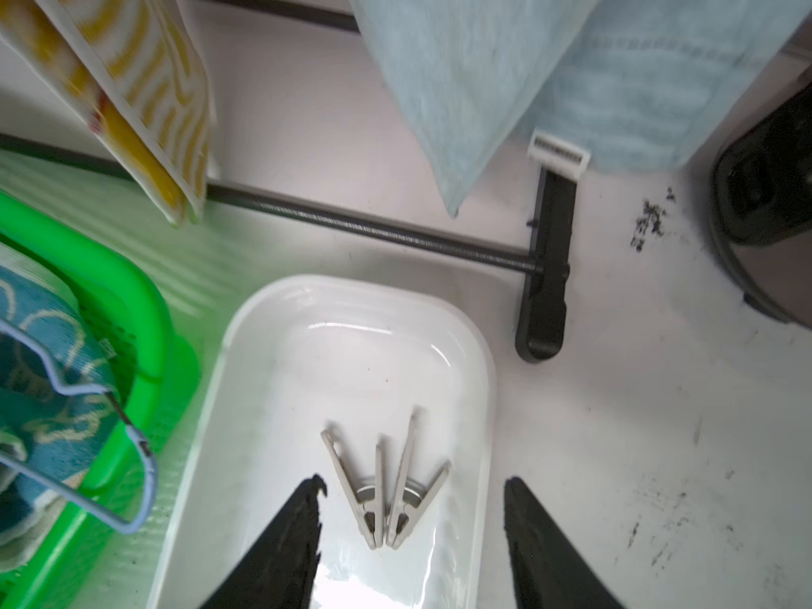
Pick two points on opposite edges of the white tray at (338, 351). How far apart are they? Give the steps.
True span ≈ 16.2 cm
Opposite edges: (196, 438), (488, 469)
Span in pixels = sqrt((488 - 196)^2 + (469 - 438)^2) = 294 px
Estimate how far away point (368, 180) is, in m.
0.30
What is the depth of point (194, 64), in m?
0.22
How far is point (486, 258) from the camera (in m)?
0.27
